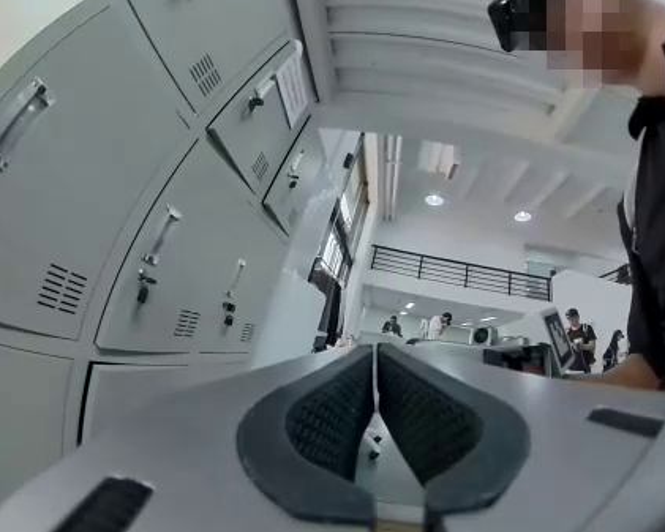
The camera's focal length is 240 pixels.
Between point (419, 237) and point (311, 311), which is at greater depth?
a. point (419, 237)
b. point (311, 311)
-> a.
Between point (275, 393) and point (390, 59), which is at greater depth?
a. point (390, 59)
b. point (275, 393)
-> a.
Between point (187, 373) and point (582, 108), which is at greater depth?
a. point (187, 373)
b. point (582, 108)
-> b.
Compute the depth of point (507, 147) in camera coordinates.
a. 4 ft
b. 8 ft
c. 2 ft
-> a.
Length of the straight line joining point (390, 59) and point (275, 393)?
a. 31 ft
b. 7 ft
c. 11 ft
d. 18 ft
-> b.
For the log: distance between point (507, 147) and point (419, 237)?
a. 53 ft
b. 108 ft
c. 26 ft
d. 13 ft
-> d.
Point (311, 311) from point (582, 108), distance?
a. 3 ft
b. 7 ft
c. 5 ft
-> b.
